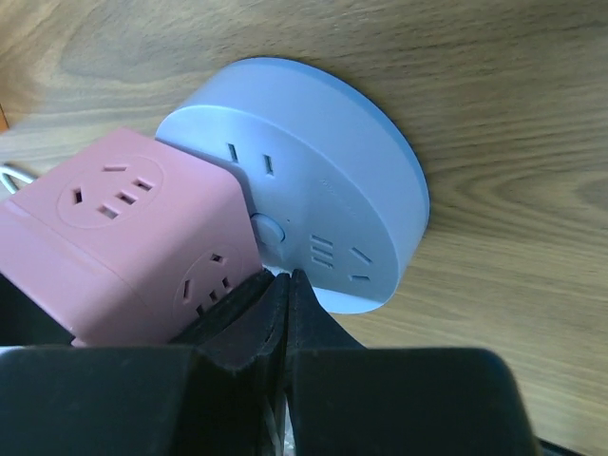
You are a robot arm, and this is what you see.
What distance separates the pink cube from the camera? Give it in cm. Number only.
10.4
The socket width? Give it in cm. Number only.
6.0
Tell me the actual length of the socket. Give it in cm. Number only.
8.7
